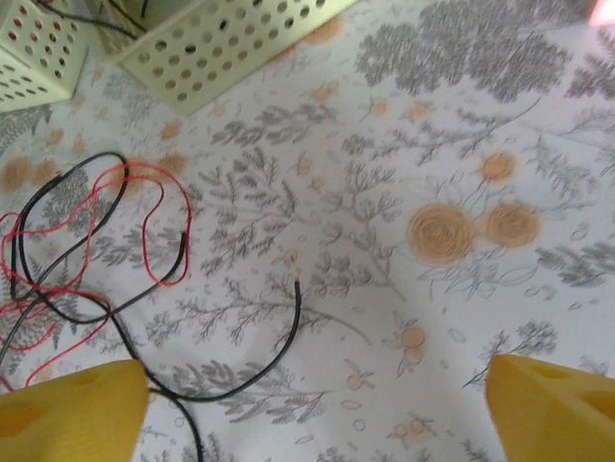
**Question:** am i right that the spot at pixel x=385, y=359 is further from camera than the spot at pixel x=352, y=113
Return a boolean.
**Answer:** false

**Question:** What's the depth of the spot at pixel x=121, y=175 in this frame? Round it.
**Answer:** 34 cm

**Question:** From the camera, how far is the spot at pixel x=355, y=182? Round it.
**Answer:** 26 cm

